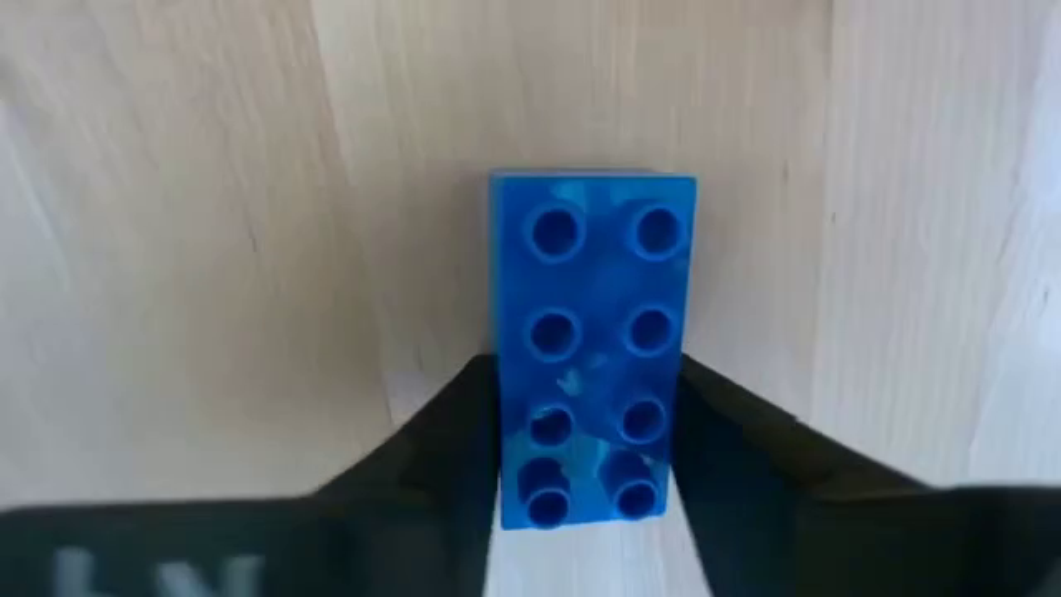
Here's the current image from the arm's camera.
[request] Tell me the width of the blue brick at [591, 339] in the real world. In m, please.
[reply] Around 0.032 meters, I'd say.
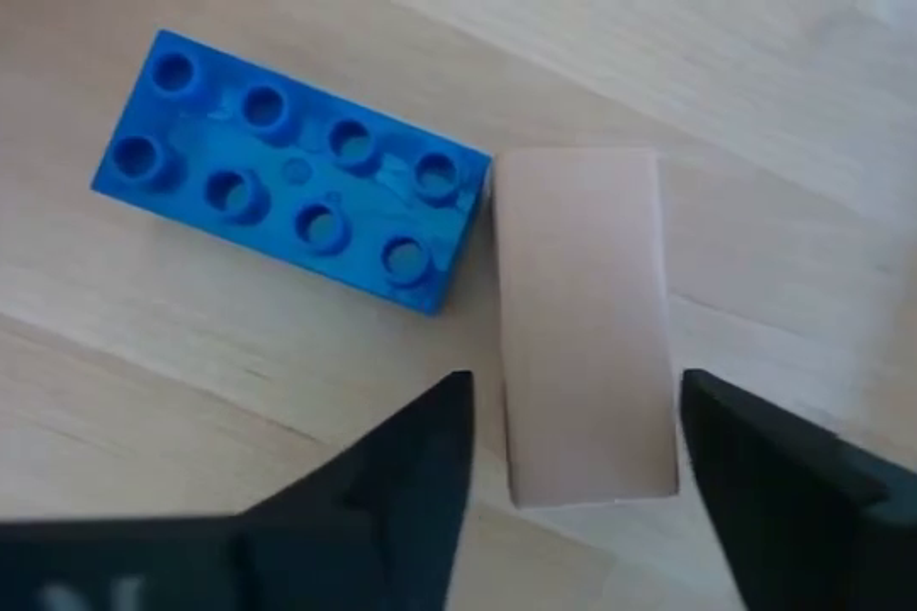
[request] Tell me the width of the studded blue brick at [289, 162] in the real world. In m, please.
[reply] Around 0.032 meters, I'd say.
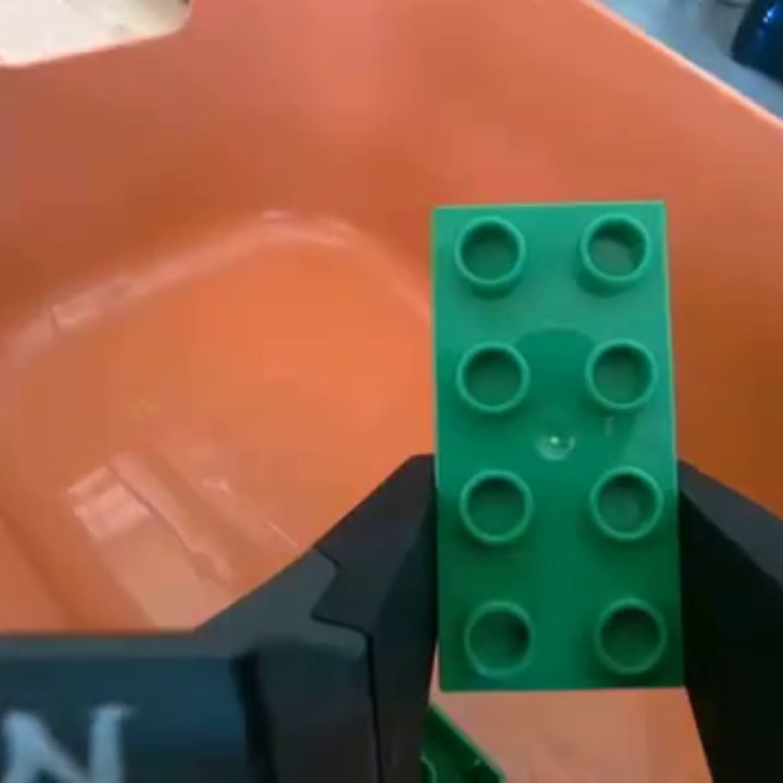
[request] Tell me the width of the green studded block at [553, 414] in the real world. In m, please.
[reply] Around 0.032 meters, I'd say.
